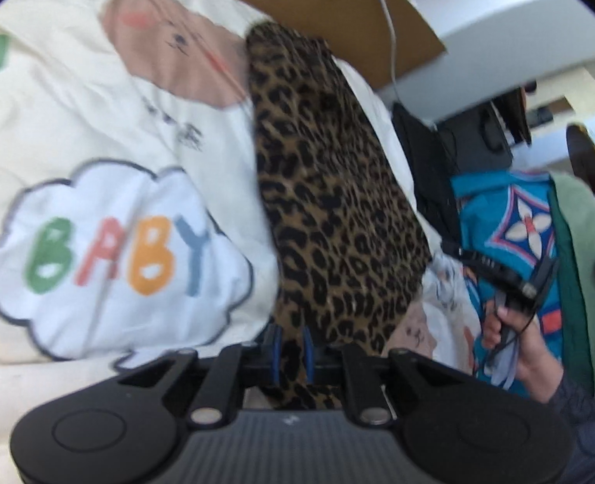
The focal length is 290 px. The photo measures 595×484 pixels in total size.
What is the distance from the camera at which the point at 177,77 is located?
0.21 metres

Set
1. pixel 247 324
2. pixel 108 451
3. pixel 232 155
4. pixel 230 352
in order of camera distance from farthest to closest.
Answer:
pixel 232 155, pixel 247 324, pixel 230 352, pixel 108 451

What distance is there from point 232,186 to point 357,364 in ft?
0.56

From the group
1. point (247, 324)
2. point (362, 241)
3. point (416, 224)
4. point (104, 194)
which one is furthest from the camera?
point (416, 224)

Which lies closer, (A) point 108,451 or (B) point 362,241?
(A) point 108,451

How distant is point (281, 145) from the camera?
23.0 cm

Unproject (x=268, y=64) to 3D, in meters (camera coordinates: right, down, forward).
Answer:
(-0.027, -0.170, 0.236)

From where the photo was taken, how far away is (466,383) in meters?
0.06

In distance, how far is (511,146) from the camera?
0.86 m

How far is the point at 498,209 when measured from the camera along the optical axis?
568 millimetres

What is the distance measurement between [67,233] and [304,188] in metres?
0.18

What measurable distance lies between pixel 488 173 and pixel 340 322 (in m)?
0.65

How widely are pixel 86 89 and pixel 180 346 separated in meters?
0.19

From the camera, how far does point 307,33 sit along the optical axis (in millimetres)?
463

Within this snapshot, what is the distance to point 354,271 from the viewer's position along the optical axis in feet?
0.84

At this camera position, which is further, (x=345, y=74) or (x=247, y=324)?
(x=345, y=74)

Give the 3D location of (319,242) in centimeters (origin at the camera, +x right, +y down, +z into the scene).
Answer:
(1.7, 0.0, 22.6)

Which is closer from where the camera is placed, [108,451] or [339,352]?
[108,451]

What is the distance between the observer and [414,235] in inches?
16.42

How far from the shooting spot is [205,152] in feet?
0.68

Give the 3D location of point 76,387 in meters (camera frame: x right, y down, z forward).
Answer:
(-0.105, 0.066, 0.092)

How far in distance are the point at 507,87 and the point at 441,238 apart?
1.467 ft

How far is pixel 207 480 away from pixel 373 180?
394 millimetres
